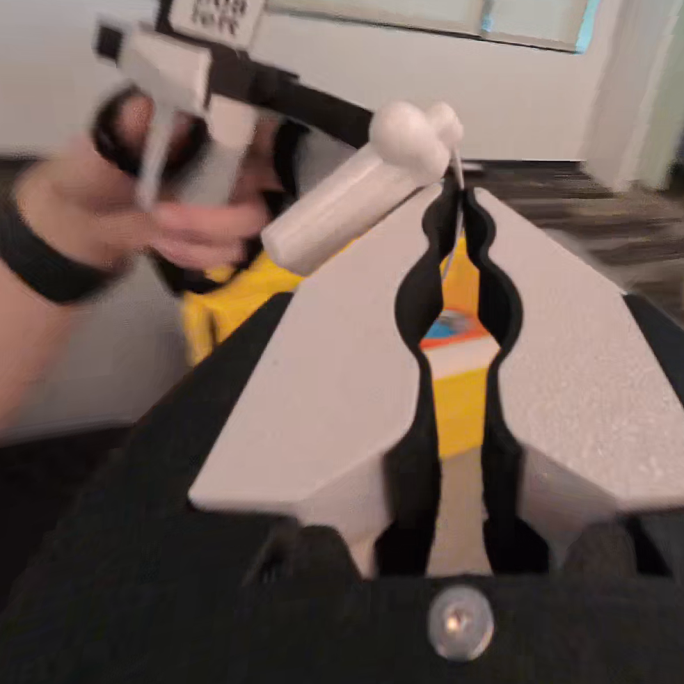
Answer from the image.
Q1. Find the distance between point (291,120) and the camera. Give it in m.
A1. roughly 0.241 metres

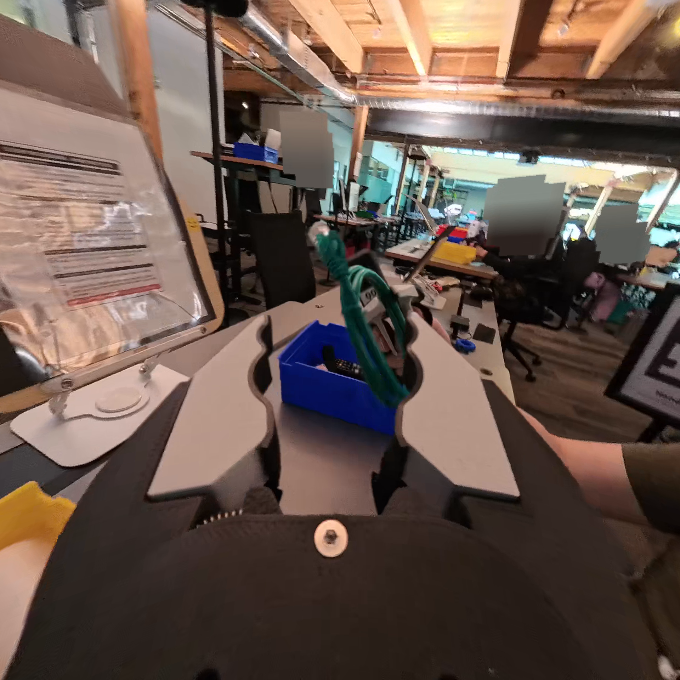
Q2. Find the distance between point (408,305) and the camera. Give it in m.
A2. roughly 0.276 metres

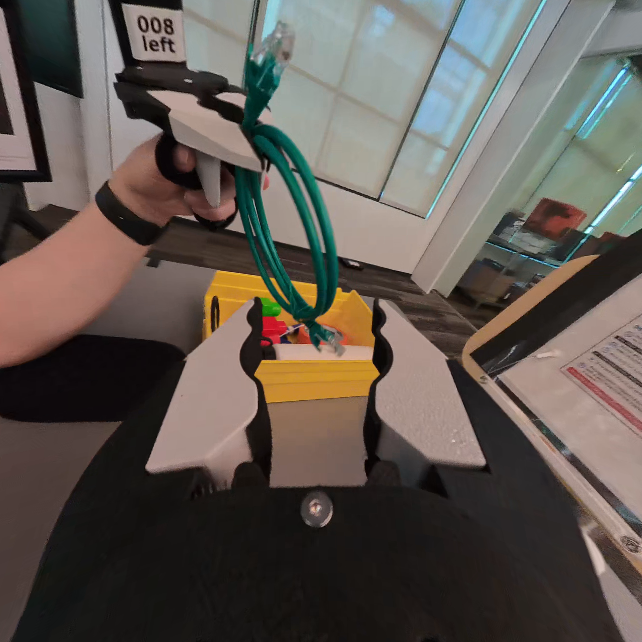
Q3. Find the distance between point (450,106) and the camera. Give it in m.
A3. roughly 2.658 metres

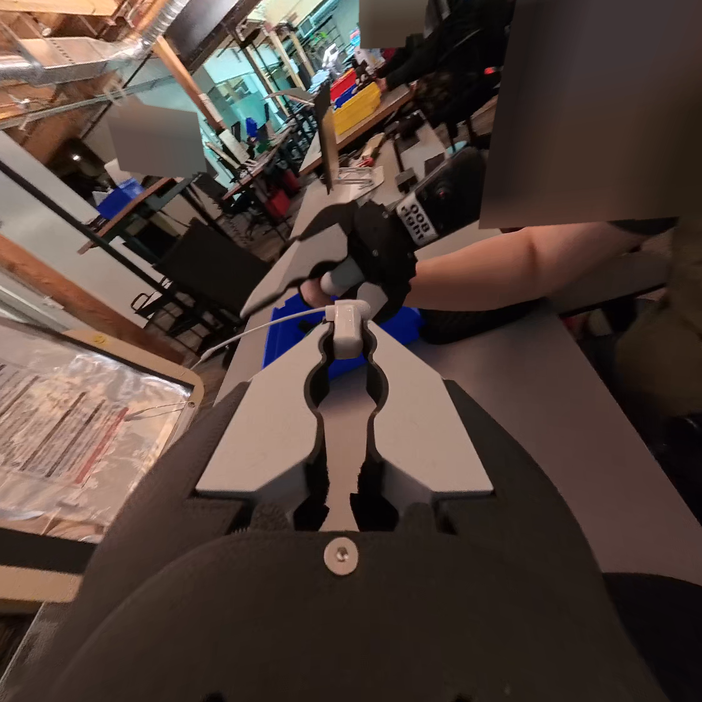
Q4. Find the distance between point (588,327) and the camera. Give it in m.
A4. roughly 0.832 metres

